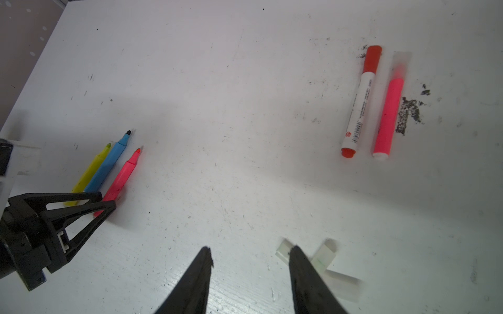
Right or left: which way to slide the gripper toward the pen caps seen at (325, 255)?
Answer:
right
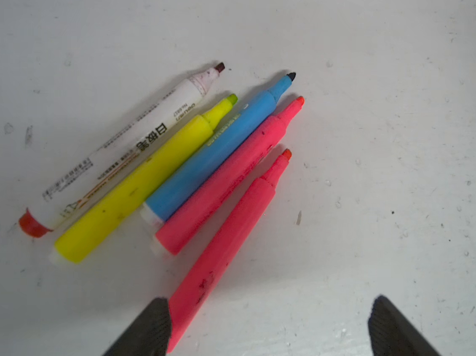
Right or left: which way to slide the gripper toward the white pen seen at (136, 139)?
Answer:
left
